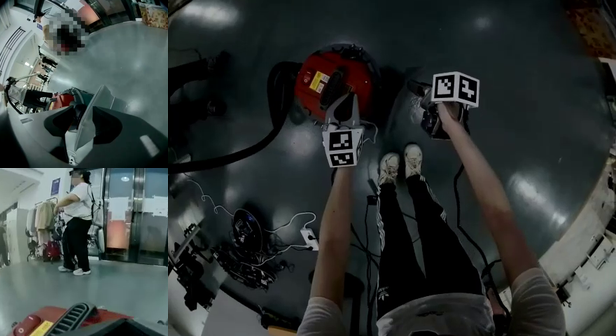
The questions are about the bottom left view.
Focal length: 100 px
whats closer to the camera point (158, 285) or point (81, 247) -> point (158, 285)
In this picture, how far from the camera is point (68, 235) (feet)? -> 4.7
camera to point (100, 262) distance pls
Measure in feet. -> 6.8
From where this photo was taken, how far away is point (70, 263) (feet)? -> 5.3
Estimate depth: point (162, 188). Measure in feet. -> 4.6
Checking: how far is point (133, 200) from my camera right now (feet)? -> 5.8
